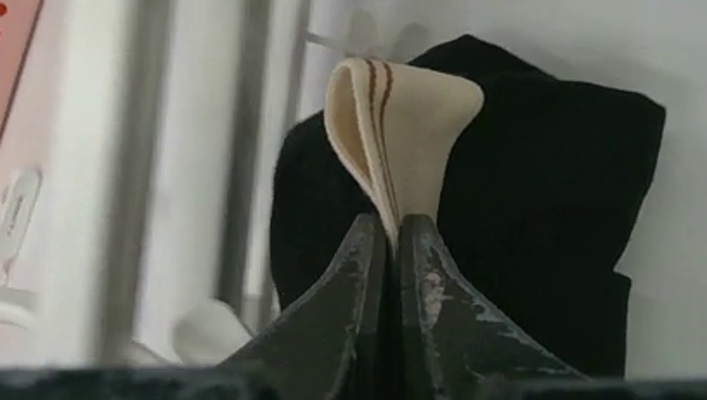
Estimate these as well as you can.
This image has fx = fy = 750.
How far does the underwear at column 544, row 187 sit from the tan waistband at column 397, row 127?
Roughly 5.3 centimeters.
Quick one: pixel column 56, row 2 or the tan waistband at column 397, row 127, which is farther out from the camera?
Pixel column 56, row 2.
Give an estimate of the distance between pixel column 382, row 222 and pixel column 494, row 371.
Roughly 6.3 centimeters.
I want to know how far pixel column 177, row 125 is from the camera.
Roughly 18.5 centimeters.
Pixel column 378, row 251 is how far from the camera?
Roughly 12.0 centimeters.
Give the 3D distance separating pixel column 56, row 2 and pixel column 177, row 125.
Roughly 32.3 centimeters.
What's the camera depth reading for the underwear at column 544, row 187?
Roughly 18.2 centimeters.
Tell me how far into the scene pixel column 382, row 222 sits, measured from the camera.
Roughly 13.7 centimeters.
